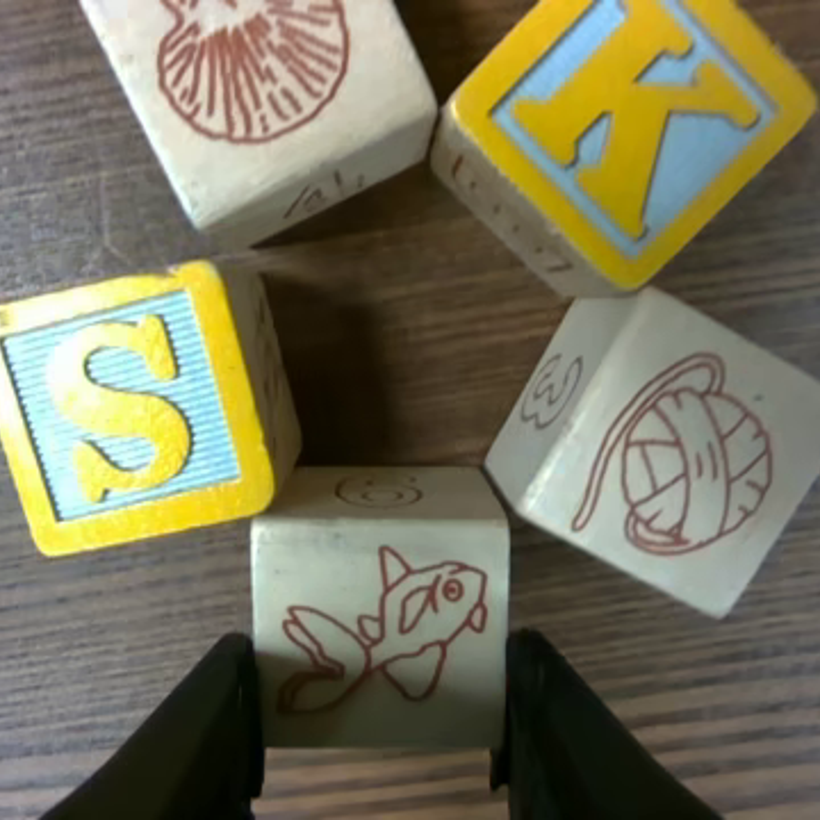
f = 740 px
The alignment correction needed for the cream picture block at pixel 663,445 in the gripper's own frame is 33 mm to the right and 32 mm up.
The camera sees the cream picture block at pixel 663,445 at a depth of 85 mm.
